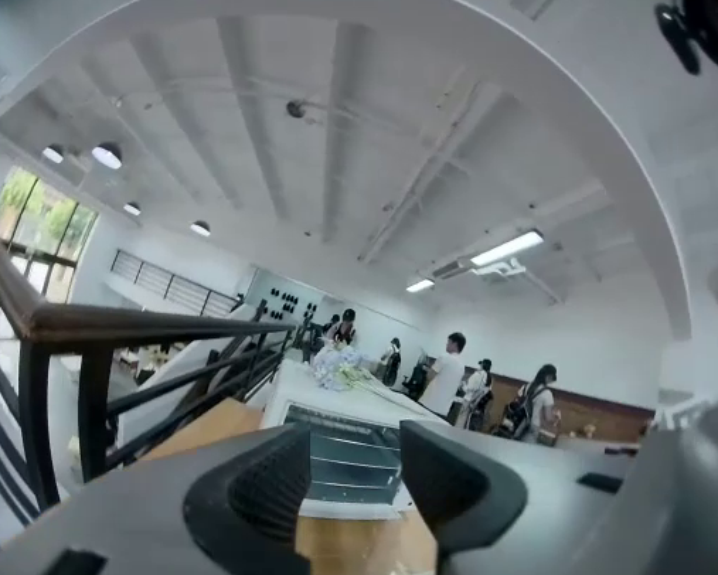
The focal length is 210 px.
- Can you tell how far the point at 315,242 is from the camera?
- ~6.2 metres.
- So how far away from us is the oven at 326,401 in this picture?
- ~0.4 metres.
- Identify the one closer to the camera: the point at 225,207 or the point at 217,173.
- The point at 217,173.
- Distance of the point at 160,402 from the lens?
- ~2.2 metres.
